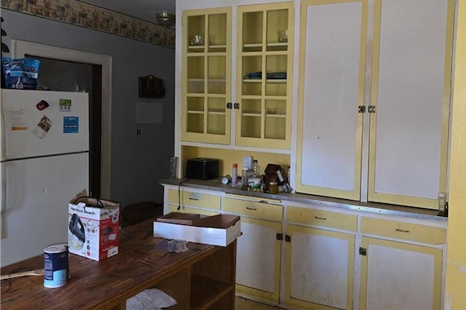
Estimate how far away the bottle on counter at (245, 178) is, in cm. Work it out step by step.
Edge pixels: (245, 168), (244, 189)
Real span: about 17.6 cm
Span in the image = sqrt((245 - 244)^2 + (189 - 168)^2) = 21 px
Focal length: about 400 px
Depth = focal length * real span / span in the image = 400 * 17.6 / 21 = 335.2 cm
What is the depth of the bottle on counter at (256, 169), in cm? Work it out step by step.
Edge pixels: (255, 159), (257, 177)
Real span: about 15.3 cm
Span in the image = sqrt((257 - 255)^2 + (177 - 159)^2) = 18 px
Depth = focal length * real span / span in the image = 400 * 15.3 / 18 = 340.0 cm
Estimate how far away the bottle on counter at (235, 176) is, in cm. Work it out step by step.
Edge pixels: (234, 163), (234, 186)
Real span: about 19.2 cm
Span in the image = 186 - 163 = 23 px
Depth = focal length * real span / span in the image = 400 * 19.2 / 23 = 333.9 cm
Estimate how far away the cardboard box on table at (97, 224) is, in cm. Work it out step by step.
Edge pixels: (93, 197), (93, 260)
Real span: about 25.9 cm
Span in the image = 260 - 197 = 63 px
Depth = focal length * real span / span in the image = 400 * 25.9 / 63 = 164.4 cm
